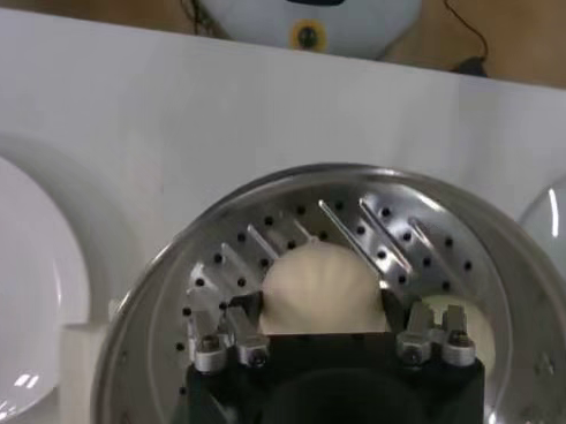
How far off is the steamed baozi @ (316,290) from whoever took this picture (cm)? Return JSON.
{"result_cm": 22}
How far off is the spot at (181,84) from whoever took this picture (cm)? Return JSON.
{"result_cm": 41}
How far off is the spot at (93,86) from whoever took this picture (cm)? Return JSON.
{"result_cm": 41}
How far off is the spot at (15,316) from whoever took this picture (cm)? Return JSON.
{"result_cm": 43}
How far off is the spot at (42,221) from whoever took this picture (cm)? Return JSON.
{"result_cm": 41}
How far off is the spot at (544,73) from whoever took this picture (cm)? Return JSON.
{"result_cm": 109}
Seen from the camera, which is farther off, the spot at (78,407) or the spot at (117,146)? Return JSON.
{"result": "spot at (117,146)"}
